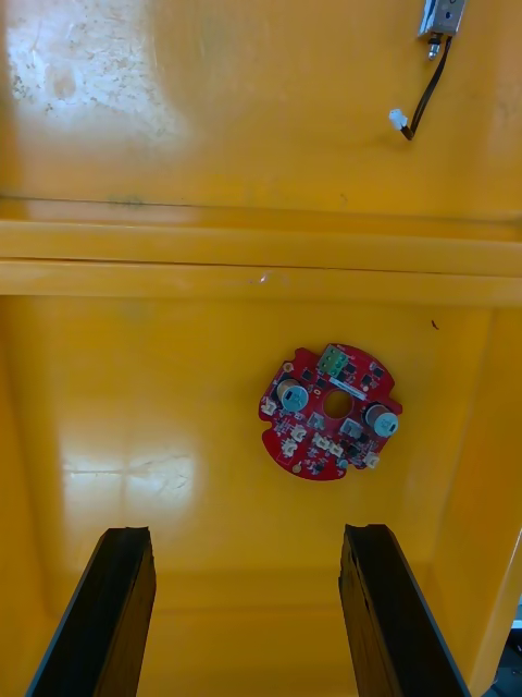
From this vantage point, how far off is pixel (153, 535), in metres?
0.306 metres

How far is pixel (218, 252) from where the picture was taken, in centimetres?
17.9 centimetres

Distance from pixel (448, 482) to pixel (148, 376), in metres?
0.230 metres

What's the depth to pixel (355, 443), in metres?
0.280 metres

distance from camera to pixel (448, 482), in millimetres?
312 millimetres

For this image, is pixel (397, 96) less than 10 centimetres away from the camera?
nope

